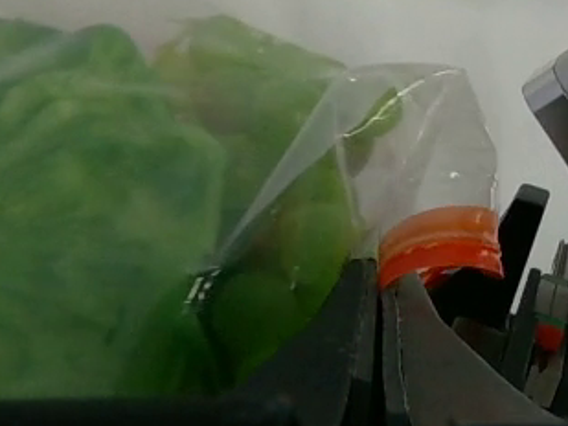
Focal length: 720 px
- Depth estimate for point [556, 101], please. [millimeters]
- The camera is separated from point [556, 101] by 154 millimeters.
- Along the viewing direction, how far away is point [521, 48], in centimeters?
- The range from the camera to point [521, 48] is 37.8 centimeters.
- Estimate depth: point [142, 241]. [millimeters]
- Point [142, 241] lies at roughly 220 millimeters from the camera.
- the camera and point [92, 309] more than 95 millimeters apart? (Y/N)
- Y
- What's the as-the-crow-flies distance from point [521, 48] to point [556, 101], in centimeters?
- The 3D distance between point [521, 48] and point [556, 101] comes to 24.4 centimeters.
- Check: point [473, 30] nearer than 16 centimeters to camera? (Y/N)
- N
